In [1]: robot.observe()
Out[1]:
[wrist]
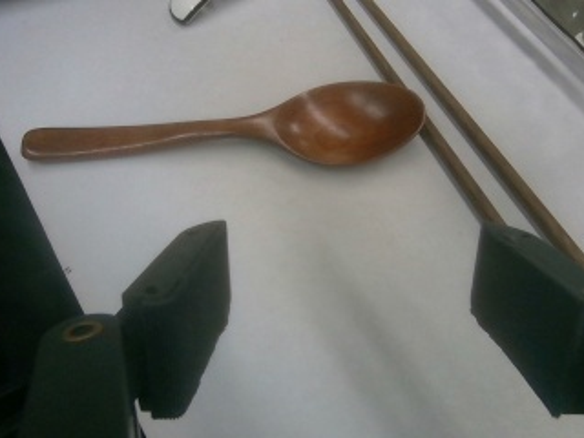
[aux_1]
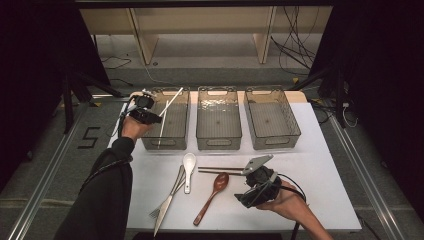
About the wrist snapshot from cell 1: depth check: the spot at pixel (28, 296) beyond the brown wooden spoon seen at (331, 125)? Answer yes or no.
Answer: yes
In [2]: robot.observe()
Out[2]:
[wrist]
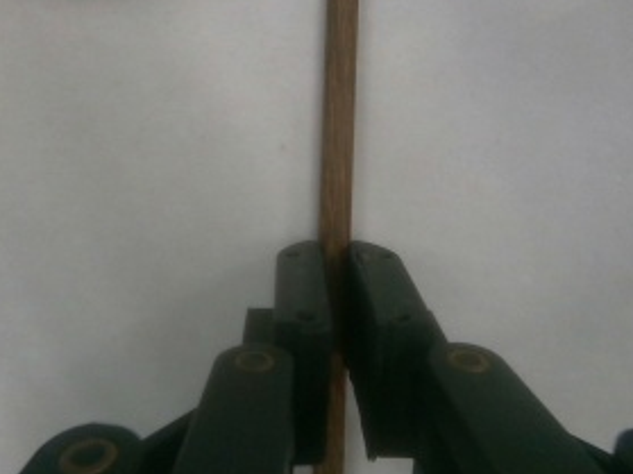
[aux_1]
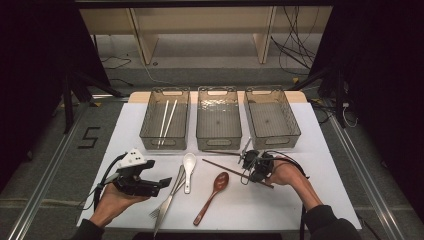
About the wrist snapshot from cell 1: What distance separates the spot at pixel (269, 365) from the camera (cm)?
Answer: 16.3 centimeters
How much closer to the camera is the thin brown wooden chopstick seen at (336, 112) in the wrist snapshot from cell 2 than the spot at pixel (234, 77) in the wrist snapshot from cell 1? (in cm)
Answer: 9.6 centimeters
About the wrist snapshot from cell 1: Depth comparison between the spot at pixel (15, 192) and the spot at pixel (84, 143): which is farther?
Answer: the spot at pixel (15, 192)
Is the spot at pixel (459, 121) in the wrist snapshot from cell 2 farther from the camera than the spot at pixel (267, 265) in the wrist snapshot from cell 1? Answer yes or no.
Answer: no
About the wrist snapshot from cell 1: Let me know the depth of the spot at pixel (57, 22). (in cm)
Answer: 21.6 centimeters
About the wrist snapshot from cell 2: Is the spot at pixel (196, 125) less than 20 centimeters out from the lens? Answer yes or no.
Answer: yes
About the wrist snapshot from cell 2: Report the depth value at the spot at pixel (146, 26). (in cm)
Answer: 10.2 centimeters
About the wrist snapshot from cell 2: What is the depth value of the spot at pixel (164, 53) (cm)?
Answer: 10.3 centimeters
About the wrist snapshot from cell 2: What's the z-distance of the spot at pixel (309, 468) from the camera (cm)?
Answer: 10.2 centimeters
